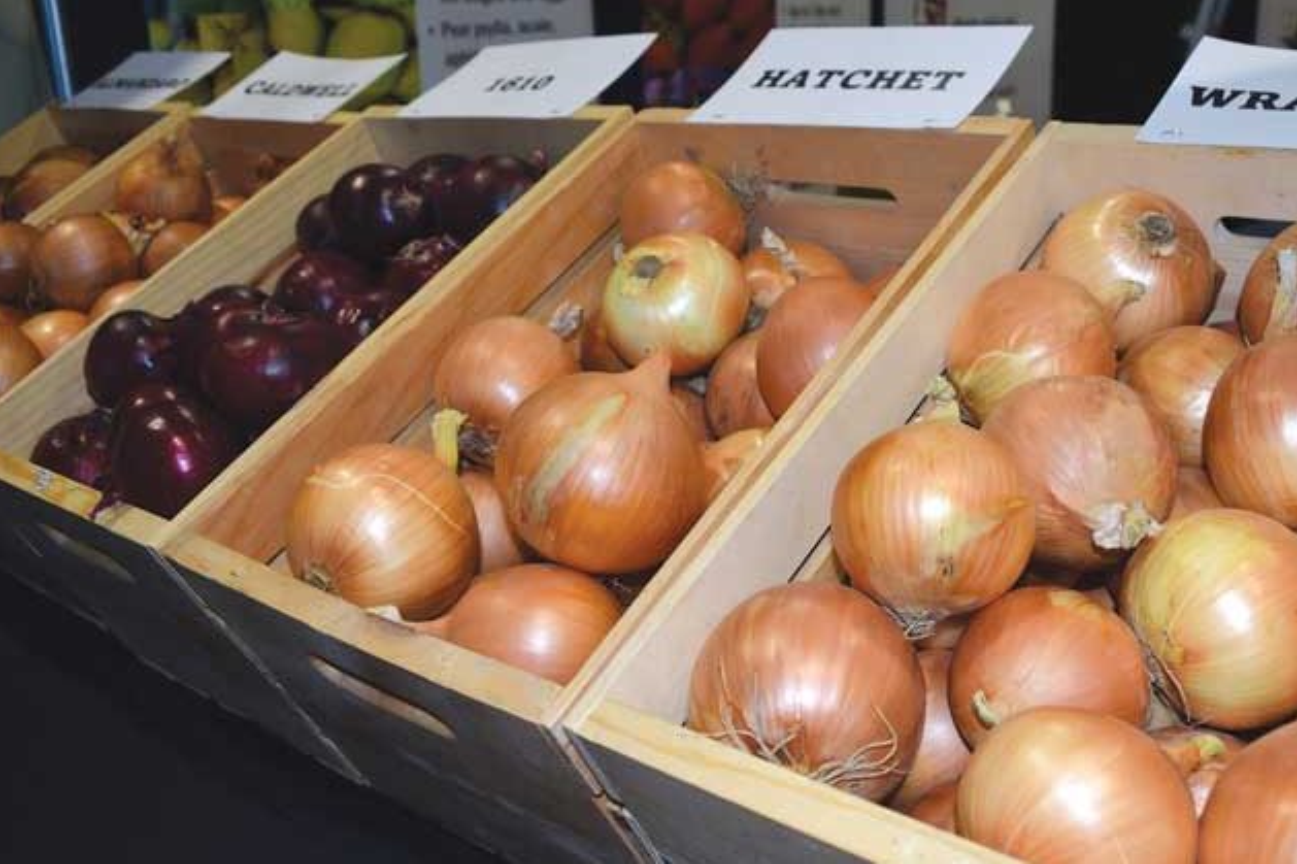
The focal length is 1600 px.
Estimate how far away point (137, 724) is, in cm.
98.0
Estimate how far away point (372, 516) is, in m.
0.801
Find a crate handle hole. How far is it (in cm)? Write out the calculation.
Pixel: (380, 700)
Opposite edges: (308, 660), (456, 739)
Span in pixels = sqrt((456 - 308)^2 + (739 - 660)^2) = 168 px
True span ≈ 8.2 cm
Distance = focal length * true span / span in pixels = 1600 * 8.2 / 168 = 78.1 cm
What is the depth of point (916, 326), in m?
0.866
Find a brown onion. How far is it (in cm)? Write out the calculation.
Pixel: (815, 687)
Opposite edges: (708, 638), (918, 737)
Span in pixels = sqrt((918 - 708)^2 + (737 - 638)^2) = 232 px
True span ≈ 9.9 cm
Distance = focal length * true span / span in pixels = 1600 * 9.9 / 232 = 68.3 cm
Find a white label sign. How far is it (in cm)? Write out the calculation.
Pixel: (869, 77)
Opposite edges: (691, 118), (1017, 52)
Span in pixels = sqrt((1017 - 691)^2 + (118 - 52)^2) = 333 px
True span ≈ 21.8 cm
Distance = focal length * true span / span in pixels = 1600 * 21.8 / 333 = 104.7 cm
